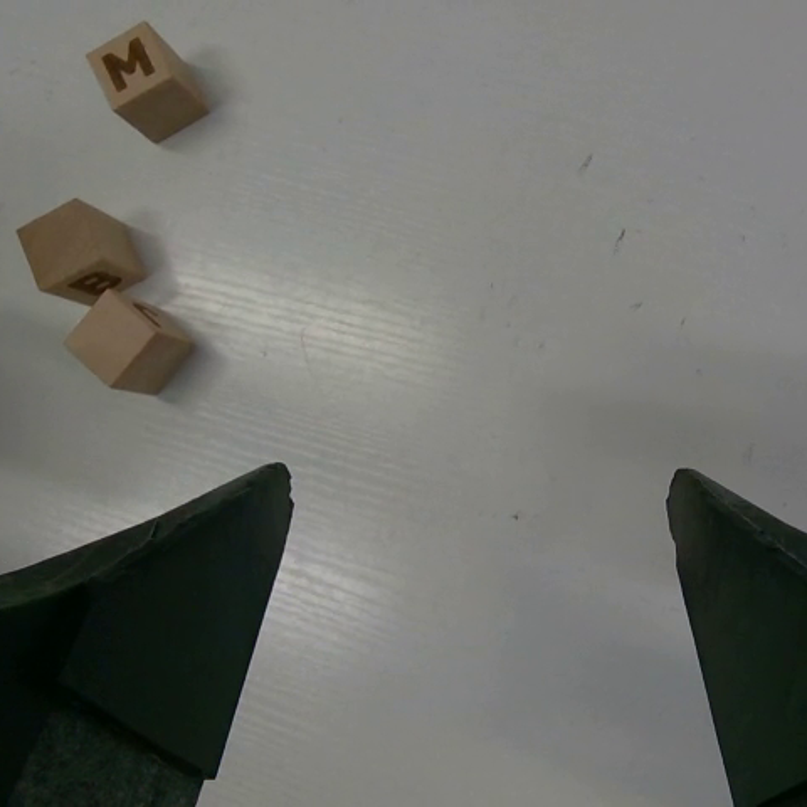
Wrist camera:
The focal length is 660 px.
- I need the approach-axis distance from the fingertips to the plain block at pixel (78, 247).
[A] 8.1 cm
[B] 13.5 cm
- B
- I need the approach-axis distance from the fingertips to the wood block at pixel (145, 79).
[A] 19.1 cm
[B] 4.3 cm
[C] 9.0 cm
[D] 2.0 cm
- A
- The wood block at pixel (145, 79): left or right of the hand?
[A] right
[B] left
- B
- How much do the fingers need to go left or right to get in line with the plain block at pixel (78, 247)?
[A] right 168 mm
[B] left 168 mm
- B
